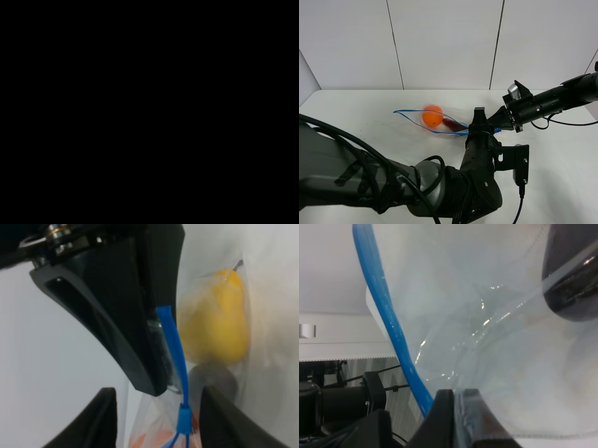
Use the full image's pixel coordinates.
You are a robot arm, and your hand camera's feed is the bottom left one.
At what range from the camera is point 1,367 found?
38.5 centimetres

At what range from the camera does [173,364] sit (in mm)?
101

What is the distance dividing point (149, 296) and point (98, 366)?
34.5 cm

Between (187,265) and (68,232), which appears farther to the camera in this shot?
(187,265)

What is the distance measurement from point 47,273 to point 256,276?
6.77 inches

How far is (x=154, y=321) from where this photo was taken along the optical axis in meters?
0.094

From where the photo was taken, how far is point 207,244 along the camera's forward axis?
0.867ft

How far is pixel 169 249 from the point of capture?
0.090 m

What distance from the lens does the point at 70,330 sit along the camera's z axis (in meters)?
0.405

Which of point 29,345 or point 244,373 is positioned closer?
point 244,373

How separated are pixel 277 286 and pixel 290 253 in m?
0.023

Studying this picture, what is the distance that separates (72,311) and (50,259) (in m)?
0.020

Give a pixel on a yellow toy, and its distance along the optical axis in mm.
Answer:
[217, 317], 184 mm

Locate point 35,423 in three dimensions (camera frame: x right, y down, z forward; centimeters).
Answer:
(-16.5, 12.2, 40.4)

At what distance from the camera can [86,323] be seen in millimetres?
97

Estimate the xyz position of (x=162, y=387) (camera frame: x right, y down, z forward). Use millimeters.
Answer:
(4, 18, 103)

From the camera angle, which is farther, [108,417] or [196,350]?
[196,350]

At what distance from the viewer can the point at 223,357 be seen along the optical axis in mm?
191

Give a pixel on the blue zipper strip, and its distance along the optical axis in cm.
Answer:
(175, 350), 9.7 cm
